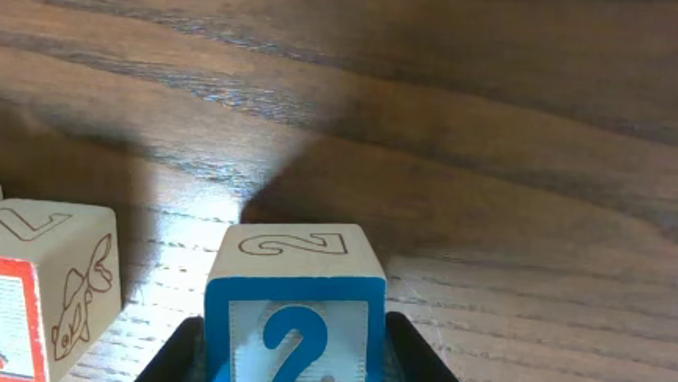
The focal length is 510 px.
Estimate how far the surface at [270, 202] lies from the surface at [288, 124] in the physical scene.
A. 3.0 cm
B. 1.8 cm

B

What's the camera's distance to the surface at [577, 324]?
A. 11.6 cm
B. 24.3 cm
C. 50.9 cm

A

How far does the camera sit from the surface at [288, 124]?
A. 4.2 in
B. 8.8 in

A

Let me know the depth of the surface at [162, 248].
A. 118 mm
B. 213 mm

A

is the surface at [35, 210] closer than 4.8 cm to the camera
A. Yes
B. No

B

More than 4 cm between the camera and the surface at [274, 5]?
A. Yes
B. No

A

